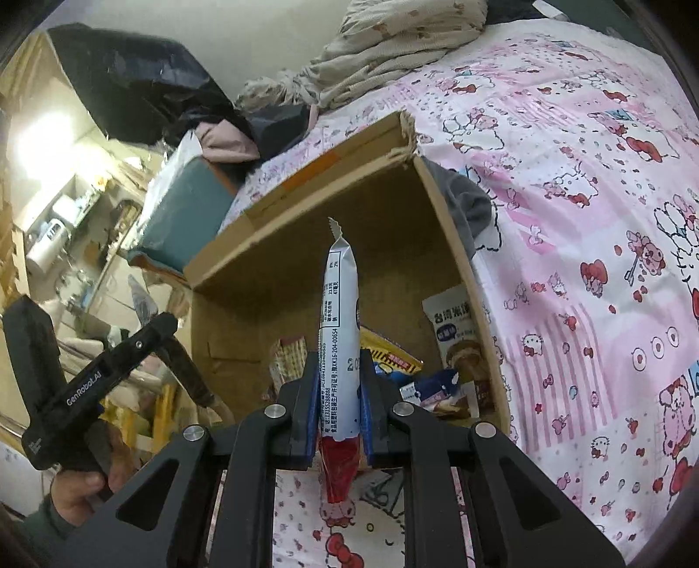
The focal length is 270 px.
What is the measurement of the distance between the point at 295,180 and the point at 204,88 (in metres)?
0.893

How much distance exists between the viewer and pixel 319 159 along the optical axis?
0.340m

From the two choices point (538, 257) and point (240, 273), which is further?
point (240, 273)

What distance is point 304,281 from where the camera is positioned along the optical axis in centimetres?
31.1

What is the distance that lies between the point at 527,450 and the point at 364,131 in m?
0.381

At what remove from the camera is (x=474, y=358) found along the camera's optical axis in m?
0.187

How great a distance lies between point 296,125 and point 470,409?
35.96 inches

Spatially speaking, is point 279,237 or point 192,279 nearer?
point 279,237

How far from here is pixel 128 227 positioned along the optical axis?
2.153 meters

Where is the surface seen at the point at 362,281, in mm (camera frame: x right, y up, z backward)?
(24, 9, -276)

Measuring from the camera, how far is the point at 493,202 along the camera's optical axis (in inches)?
9.55

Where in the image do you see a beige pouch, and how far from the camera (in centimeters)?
(457,331), 20.0 centimeters

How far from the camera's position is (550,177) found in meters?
0.203

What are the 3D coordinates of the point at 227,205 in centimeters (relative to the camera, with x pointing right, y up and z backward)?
(-36.5, 28.1, -80.0)

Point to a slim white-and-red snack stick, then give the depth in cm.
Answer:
[341,331], 10.5 cm

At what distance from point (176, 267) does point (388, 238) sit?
53.2cm

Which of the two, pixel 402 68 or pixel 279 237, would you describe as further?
pixel 402 68

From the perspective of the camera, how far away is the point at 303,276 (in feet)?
0.985

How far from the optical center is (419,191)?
7.36 inches
